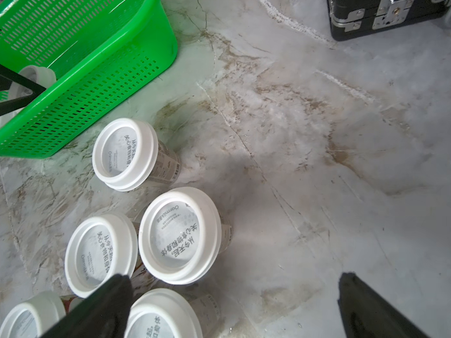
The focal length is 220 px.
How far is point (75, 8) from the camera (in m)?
0.39
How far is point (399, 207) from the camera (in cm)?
19.2
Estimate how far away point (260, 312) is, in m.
0.21
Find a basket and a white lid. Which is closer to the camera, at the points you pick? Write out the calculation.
Basket: pixel (82, 20), depth ≈ 40.5 cm
White lid: pixel (102, 248), depth ≈ 20.4 cm
Depths: 20.4 < 40.5
Closer: white lid
